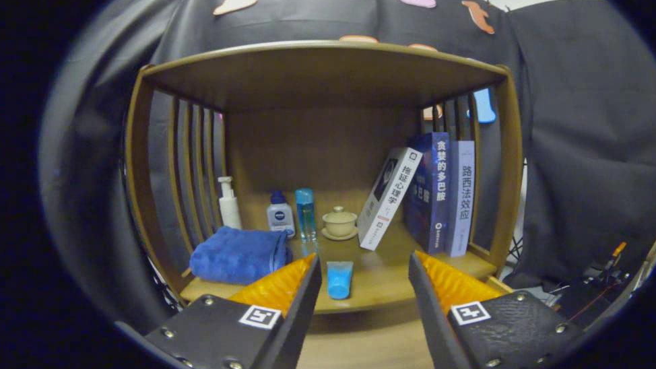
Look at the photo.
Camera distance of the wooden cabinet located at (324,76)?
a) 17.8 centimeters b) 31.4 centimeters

b)

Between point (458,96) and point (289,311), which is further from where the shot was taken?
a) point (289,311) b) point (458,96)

b)

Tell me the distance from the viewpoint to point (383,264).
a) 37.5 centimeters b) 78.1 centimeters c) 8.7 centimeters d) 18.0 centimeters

a)

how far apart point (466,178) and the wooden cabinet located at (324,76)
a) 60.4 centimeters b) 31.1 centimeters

b)

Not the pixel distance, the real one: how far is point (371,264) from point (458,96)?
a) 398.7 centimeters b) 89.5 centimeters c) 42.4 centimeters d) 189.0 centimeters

c)

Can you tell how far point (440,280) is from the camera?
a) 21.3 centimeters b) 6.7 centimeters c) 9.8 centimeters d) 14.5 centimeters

c)

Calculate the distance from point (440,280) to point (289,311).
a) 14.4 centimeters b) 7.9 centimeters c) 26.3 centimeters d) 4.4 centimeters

b)

